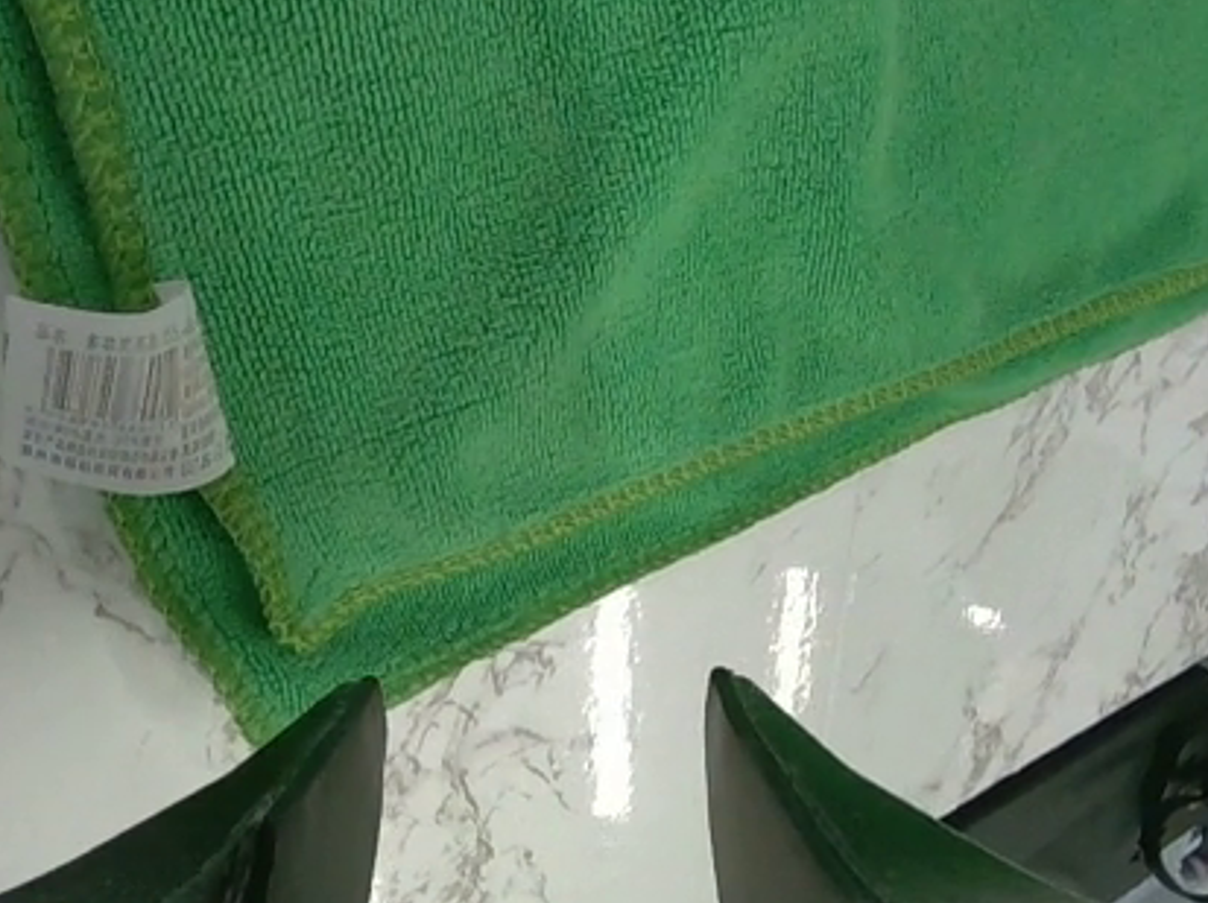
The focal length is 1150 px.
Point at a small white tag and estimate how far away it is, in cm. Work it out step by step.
Location: (109, 393)
Edge pixels: (5, 401), (215, 383)
Span in pixels = sqrt((215 - 5)^2 + (401 - 383)^2) = 211 px
Physical span: about 2.3 cm
Distance = focal length * physical span / span in pixels = 1150 * 2.3 / 211 = 12.5 cm
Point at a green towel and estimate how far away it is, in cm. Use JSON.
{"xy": [604, 197], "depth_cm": 16.1}
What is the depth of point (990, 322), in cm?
22.0
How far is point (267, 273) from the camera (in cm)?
14.2
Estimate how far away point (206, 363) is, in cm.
13.8
